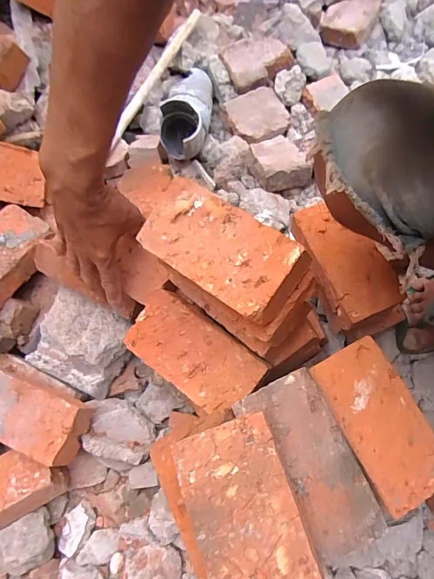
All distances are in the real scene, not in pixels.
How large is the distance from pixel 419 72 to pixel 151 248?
706 millimetres

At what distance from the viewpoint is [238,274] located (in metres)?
0.332

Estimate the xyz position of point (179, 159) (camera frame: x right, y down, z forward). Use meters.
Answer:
(-0.058, -0.229, 0.735)

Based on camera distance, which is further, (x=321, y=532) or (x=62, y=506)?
(x=62, y=506)

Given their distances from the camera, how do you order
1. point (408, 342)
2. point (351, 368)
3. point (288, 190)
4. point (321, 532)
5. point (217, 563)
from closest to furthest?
1. point (217, 563)
2. point (321, 532)
3. point (351, 368)
4. point (408, 342)
5. point (288, 190)

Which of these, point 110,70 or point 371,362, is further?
point 371,362

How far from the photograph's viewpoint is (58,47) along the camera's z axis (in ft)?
1.000

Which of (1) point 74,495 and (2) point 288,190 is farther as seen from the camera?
(2) point 288,190

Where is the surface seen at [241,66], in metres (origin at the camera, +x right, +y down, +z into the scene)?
(0.057, -0.401, 0.740)

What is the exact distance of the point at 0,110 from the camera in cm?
69.0

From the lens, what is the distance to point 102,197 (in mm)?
386

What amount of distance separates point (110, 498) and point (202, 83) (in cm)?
70.1

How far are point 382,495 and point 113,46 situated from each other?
0.427 metres

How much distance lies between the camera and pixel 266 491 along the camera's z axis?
0.272 meters

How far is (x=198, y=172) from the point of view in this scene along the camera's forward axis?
715 mm

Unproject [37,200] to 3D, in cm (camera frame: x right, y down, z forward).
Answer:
(-25.1, -12.3, 61.1)

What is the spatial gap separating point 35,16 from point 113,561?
0.956 meters

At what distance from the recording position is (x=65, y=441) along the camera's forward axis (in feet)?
1.585

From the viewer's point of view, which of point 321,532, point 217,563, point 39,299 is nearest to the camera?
point 217,563

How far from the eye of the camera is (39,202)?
0.614 meters

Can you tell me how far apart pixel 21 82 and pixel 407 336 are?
2.479 feet

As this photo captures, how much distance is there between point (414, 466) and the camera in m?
0.328

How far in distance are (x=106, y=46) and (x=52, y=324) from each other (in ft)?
1.243
